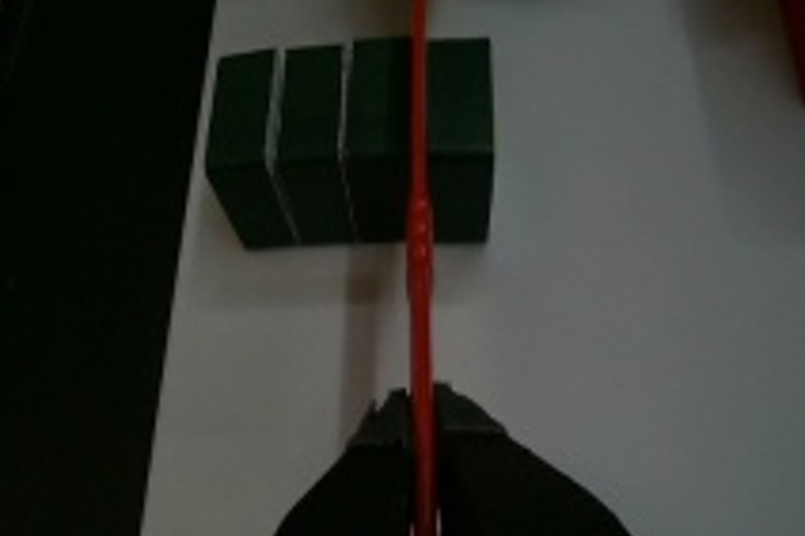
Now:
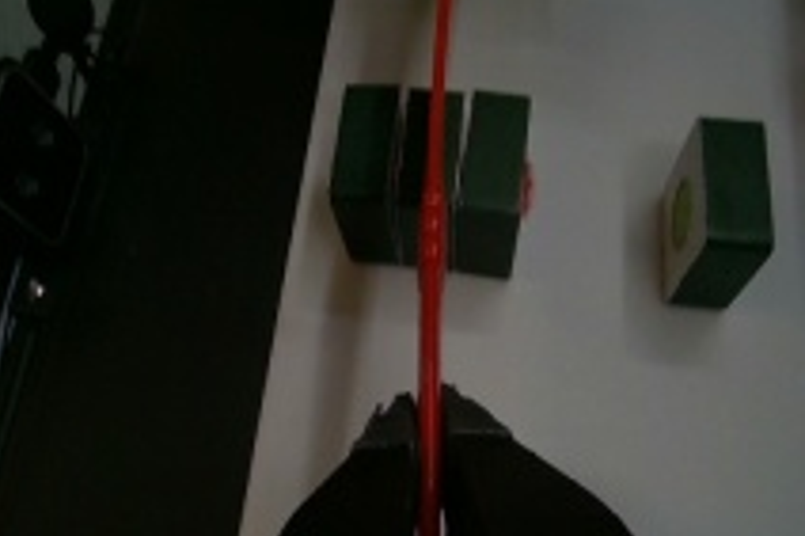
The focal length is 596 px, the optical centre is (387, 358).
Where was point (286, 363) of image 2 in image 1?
[182, 366]
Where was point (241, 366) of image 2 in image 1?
[132, 380]
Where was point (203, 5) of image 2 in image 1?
[80, 27]
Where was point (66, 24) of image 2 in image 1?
out of view
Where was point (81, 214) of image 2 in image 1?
out of view
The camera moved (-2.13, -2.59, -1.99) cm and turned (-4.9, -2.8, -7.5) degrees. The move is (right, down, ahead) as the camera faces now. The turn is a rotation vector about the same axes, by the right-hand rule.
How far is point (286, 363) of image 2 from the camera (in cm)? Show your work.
In image 1: (182, 366)
Lens distortion: small
Without the rotation = (182, 366) rotated by (4.9, 2.8, 7.5) degrees = (217, 291)
Shift in y = 291 - 363 = -72 px
Pixels from centre = 291 - 358 = -67 px
Depth = (focal length × move down - pixels from centre × move ahead) / shift = (596 × (-2.59) - (-67) × (-1.99)) / (-72) = (-1543.64 - 133.33) / (-72) = -1676.97 / (-72) = 23.3 cm
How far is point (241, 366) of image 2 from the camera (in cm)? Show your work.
In image 1: (132, 380)
Lens distortion: small
Without the rotation = (132, 380) rotated by (4.9, 2.8, 7.5) degrees = (168, 298)
Shift in x = 168 - 241 = -73 px
Pixels from centre = 168 - 387 = -219 px
Depth = (focal length × move right - pixels from centre × move ahead) / shift = (596 × (-2.13) - (-219) × (-1.99)) / (-73) = (-1269.48 - 435.81) / (-73) = -1705.29 / (-73) = 23.4 cm
